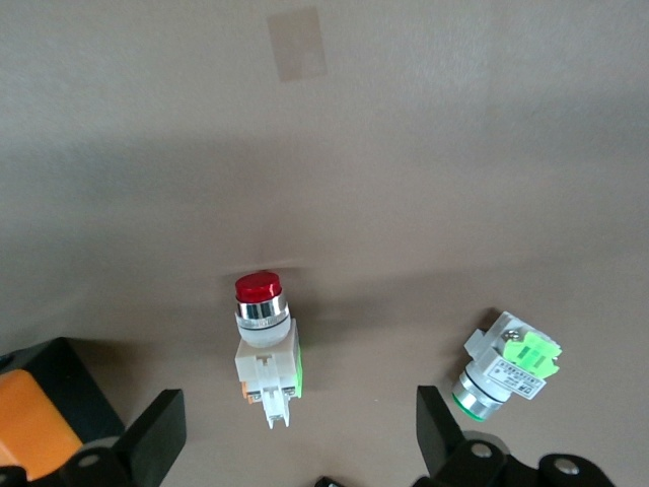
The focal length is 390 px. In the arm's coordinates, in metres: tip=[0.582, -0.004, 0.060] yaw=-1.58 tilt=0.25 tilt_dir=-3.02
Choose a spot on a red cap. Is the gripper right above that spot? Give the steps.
Red cap: pixel (260, 286)
Going straight down, the gripper lands at: (305, 314)
Gap right in the picture ≈ -0.021 m
Gap up in the picture ≈ 0.030 m
Picture right, in the arm's axes = (cos(yaw), sin(yaw)) = (cos(-1.58), sin(-1.58)) = (-0.009, -1.000)
Picture up, in the arm's axes = (-sin(yaw), cos(yaw)) = (1.000, -0.009)
Move = gap right * picture right + gap up * picture up = -0.021 * (-0.009, -1.000) + 0.030 * (1.000, -0.009) = (0.030, 0.021) m
Goal = tip + move = (0.582, -0.004) + (0.030, 0.021) = (0.612, 0.017) m
Distance to move = sqrt(0.030^2 + 0.021^2) = 0.037 m
Lined up (within 0.02 m)? 0.037 >= 0.02, so no
